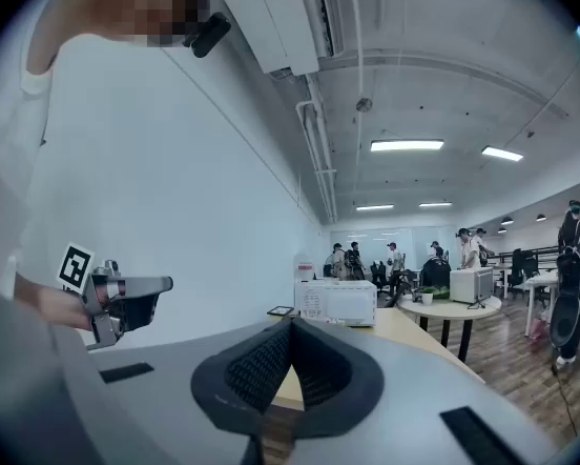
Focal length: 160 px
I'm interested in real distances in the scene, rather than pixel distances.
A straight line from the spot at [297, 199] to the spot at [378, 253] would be 3.91 meters long.
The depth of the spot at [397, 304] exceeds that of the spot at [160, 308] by 0.74 meters.
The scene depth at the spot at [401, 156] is 3.47 meters.
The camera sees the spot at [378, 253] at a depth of 5.05 meters.
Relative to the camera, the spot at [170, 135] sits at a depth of 0.58 meters.
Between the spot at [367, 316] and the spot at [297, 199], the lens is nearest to the spot at [367, 316].
